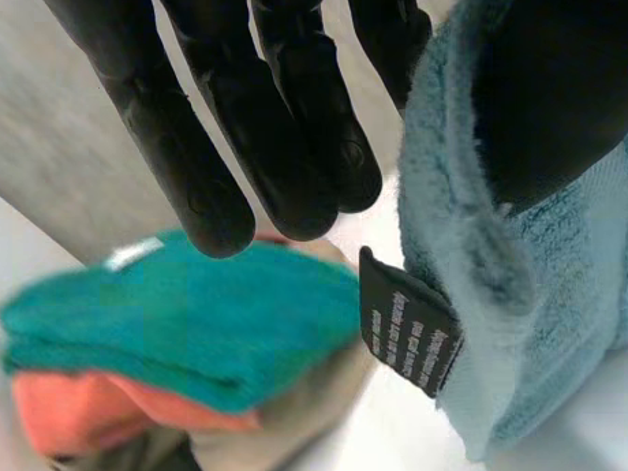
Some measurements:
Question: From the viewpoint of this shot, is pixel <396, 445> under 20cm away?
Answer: nope

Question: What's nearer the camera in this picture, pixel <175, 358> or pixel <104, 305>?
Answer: pixel <175, 358>

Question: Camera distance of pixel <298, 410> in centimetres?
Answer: 40.4cm

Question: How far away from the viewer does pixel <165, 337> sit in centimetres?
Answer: 35.6cm

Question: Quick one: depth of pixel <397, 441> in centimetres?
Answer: 36.9cm

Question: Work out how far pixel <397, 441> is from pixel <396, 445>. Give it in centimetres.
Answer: 0.3cm

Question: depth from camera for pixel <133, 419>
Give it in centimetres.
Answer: 38.4cm

